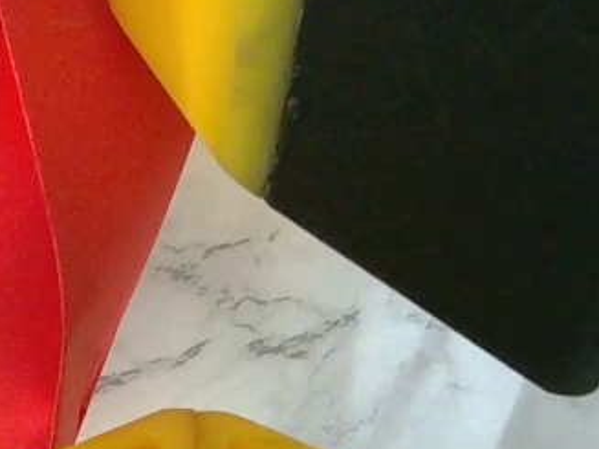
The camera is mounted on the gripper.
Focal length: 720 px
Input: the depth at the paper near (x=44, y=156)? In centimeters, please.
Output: 8.5 centimeters
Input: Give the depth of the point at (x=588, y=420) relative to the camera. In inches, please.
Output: 10.0 inches
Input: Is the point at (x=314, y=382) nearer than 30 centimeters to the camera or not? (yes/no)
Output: yes
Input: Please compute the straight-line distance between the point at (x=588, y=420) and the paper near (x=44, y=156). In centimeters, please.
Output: 22.3 centimeters
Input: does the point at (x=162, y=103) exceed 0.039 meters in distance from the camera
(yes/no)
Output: yes
